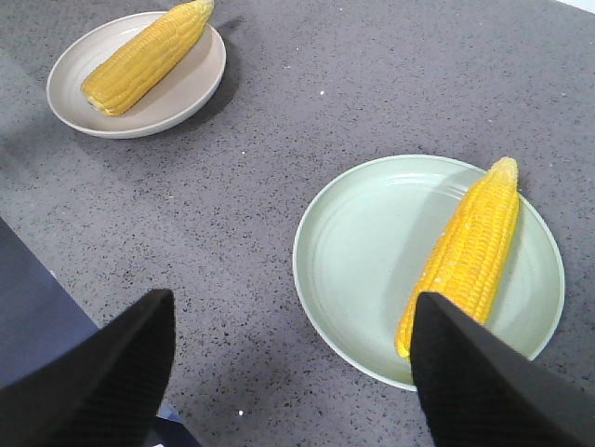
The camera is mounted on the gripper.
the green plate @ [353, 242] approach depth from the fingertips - 23.8 centimetres
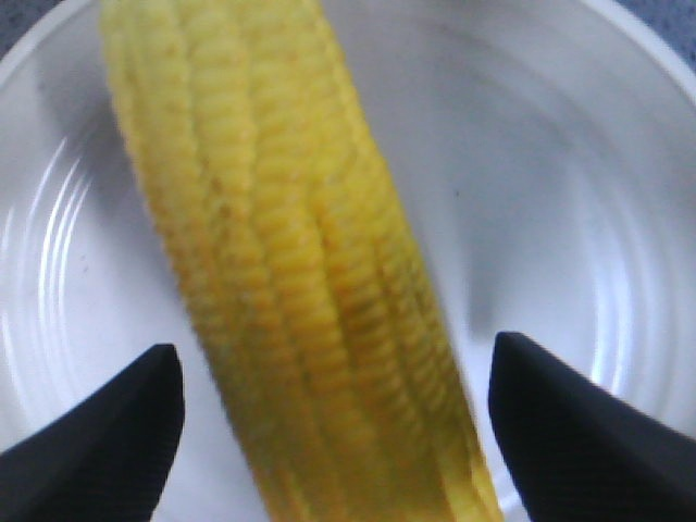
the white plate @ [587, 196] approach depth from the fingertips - 1.8 centimetres
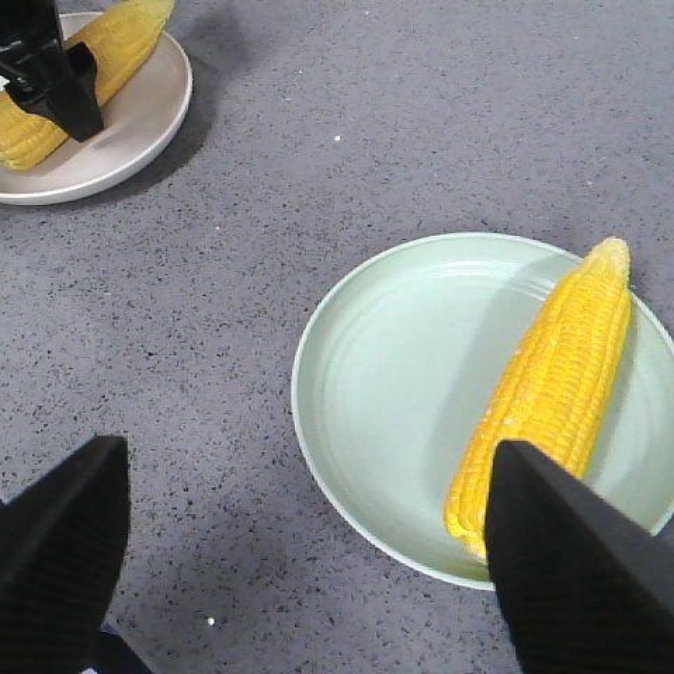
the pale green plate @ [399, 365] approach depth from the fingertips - 23.8 centimetres
